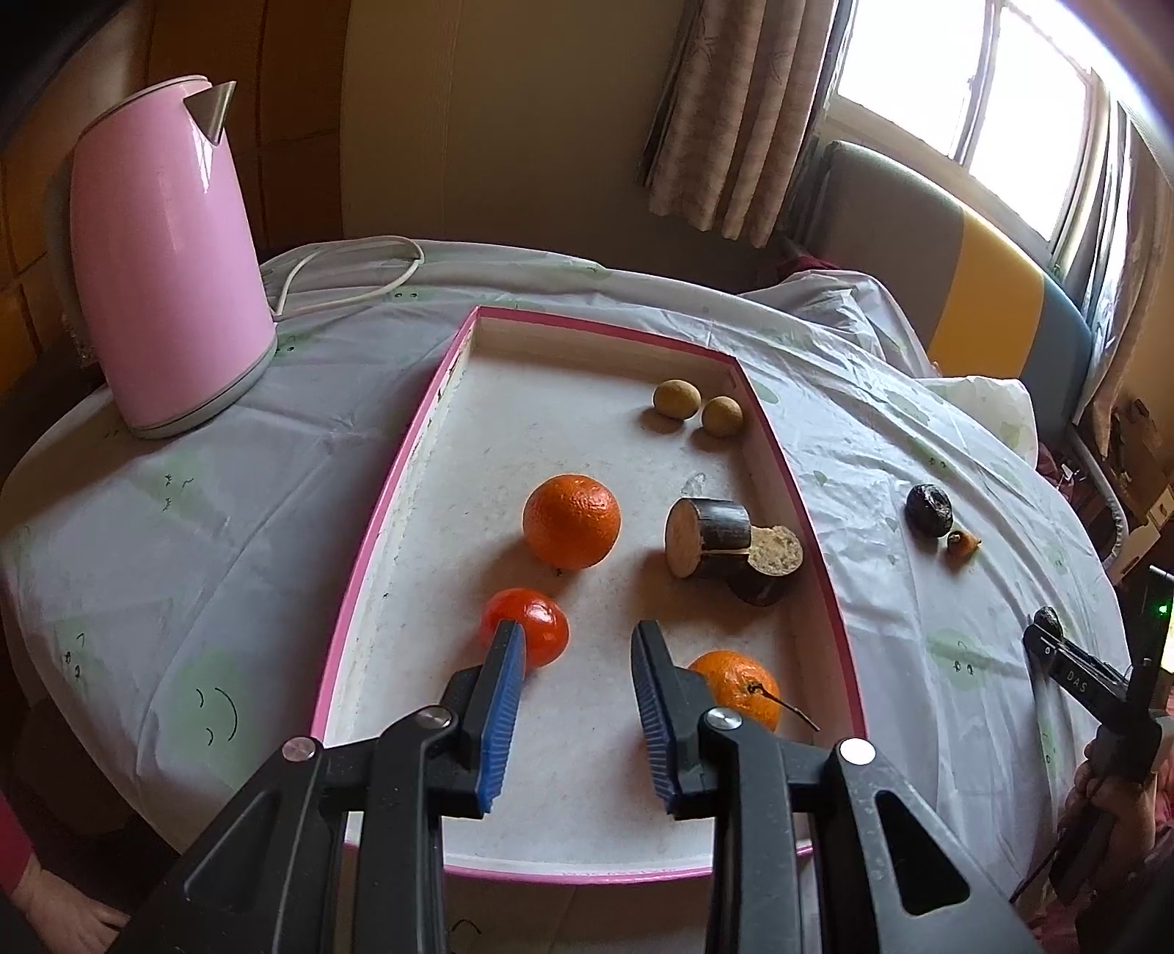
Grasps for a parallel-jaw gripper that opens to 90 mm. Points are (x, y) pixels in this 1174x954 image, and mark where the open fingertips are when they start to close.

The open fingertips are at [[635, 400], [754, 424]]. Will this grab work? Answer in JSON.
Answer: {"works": false, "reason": "blocked"}

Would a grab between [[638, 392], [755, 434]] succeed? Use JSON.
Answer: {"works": false, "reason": "blocked"}

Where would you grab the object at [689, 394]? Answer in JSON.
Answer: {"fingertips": [[701, 390], [729, 453]]}

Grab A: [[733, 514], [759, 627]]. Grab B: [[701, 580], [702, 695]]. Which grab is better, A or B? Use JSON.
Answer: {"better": "A", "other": "finger_hits_object"}

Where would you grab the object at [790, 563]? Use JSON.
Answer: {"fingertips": [[748, 617], [751, 517]]}

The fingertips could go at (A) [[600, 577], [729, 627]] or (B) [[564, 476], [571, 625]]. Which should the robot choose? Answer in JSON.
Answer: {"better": "B", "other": "finger_hits_object"}

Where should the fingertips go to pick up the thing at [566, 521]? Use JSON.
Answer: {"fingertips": [[498, 528], [636, 555]]}

